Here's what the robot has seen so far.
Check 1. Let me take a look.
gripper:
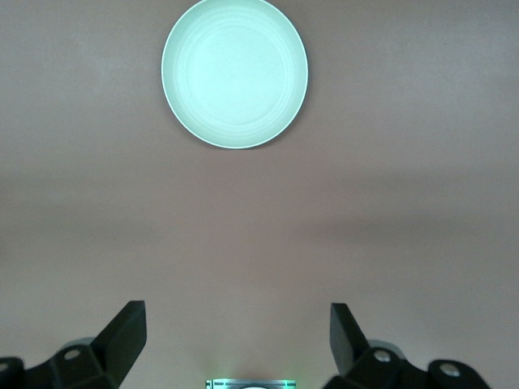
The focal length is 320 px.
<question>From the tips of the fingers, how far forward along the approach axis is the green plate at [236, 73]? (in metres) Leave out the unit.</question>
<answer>0.368</answer>
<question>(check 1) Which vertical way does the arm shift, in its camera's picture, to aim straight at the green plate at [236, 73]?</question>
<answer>up</answer>
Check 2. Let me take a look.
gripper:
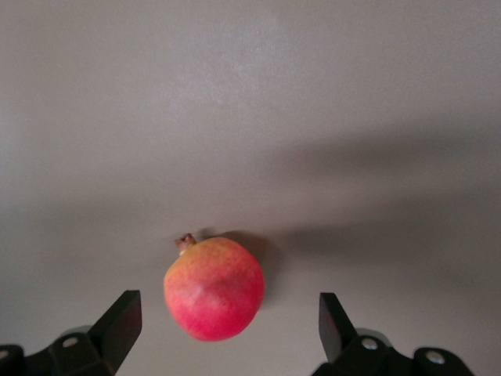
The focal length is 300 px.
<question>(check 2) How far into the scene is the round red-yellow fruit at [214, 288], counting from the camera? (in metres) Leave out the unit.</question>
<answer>0.212</answer>
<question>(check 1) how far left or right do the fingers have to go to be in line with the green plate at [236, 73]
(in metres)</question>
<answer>left 0.026</answer>
